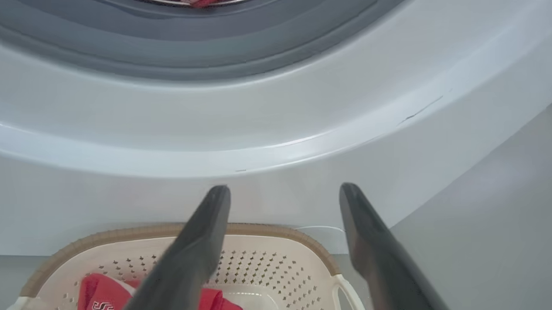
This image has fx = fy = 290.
Is it the point at (302,202) or the point at (81,31) that's closer to the camera?
the point at (81,31)
Determine whether the point at (207,120) is positioned at a distance of less than 10 cm from the camera.
no
is the point at (409,26) closer than 7 cm to the camera
no
I need to know: is the point at (365,181) over 70 cm from the camera?
no
Give an estimate of the distance between the point at (207,120) and the point at (409,26).
14.9 cm
Using depth, how far is the point at (302,202) from the point at (81,31)?
22.9 cm
How far away from the viewer does the point at (486,15) sit?
16.0 cm
If I drew a straight line from the point at (486,15) to the point at (365,181), how long would it be?
16.0 cm
